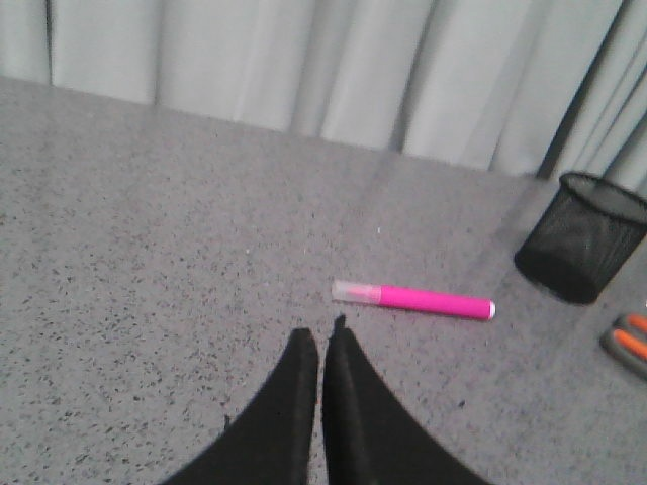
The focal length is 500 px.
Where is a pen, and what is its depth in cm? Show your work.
Location: (382, 295)
Opposite edges: (332, 288), (494, 310)
Size in pixels = sqrt((494 - 332)^2 + (310 - 288)^2) = 163 px
Actual size: about 13.1 cm
Depth = focal length * actual size / size in pixels = 500 * 13.1 / 163 = 40.2 cm
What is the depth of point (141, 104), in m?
0.557
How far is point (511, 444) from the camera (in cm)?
30.4
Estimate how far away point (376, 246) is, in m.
0.449
